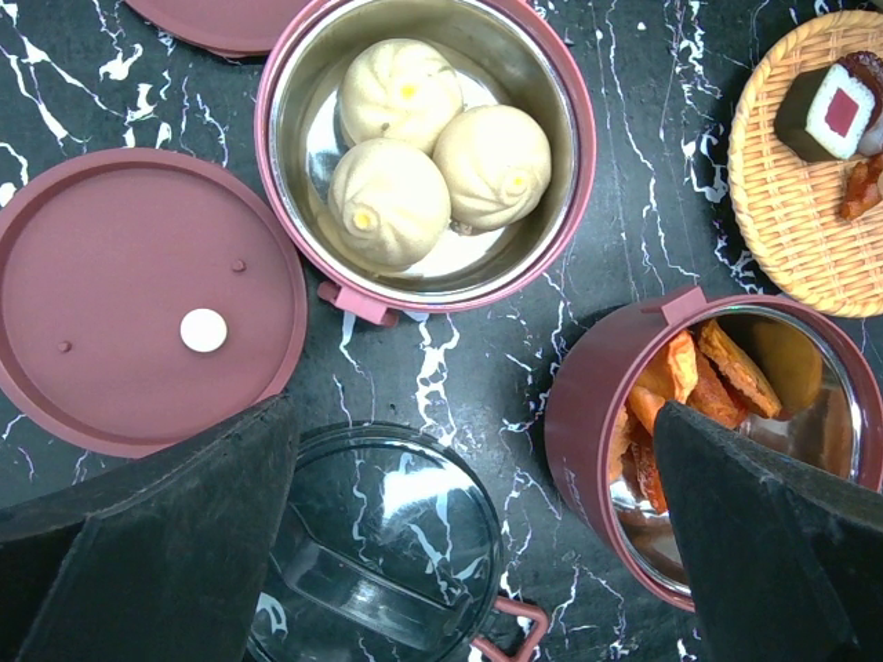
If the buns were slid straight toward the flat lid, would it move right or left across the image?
Left.
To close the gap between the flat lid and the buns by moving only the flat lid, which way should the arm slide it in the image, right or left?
Right.
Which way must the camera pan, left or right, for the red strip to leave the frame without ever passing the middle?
Left.
